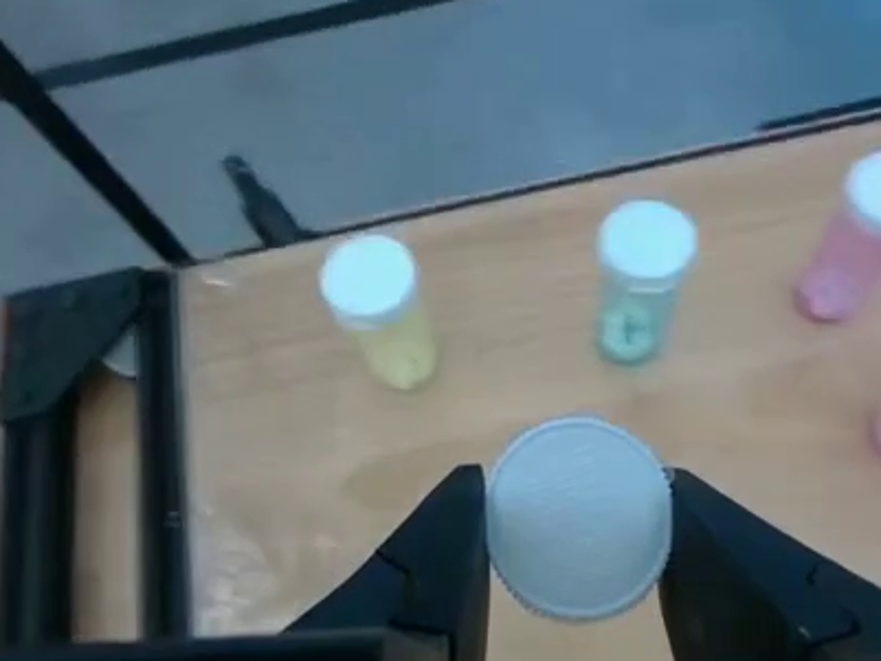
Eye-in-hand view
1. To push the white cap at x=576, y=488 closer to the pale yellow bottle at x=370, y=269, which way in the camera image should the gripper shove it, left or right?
Left.
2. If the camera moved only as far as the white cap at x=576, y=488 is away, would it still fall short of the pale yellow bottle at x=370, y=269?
Yes.
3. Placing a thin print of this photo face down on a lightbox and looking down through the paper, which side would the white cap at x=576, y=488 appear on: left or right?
Left.
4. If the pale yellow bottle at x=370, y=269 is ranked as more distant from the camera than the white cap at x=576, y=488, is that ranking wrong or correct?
Correct.
